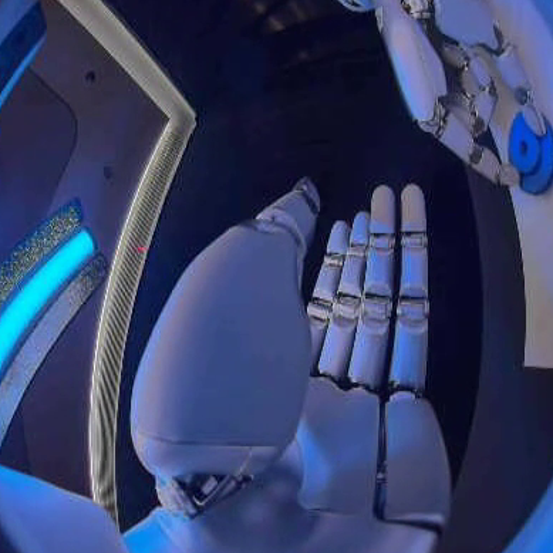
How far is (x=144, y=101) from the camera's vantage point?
119.0cm

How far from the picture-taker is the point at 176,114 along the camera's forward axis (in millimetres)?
1425

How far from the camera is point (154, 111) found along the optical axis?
1276 millimetres

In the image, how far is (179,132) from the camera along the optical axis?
4.745 ft

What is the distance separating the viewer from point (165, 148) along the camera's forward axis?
136.1cm

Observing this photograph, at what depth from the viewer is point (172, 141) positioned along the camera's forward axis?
4.605ft
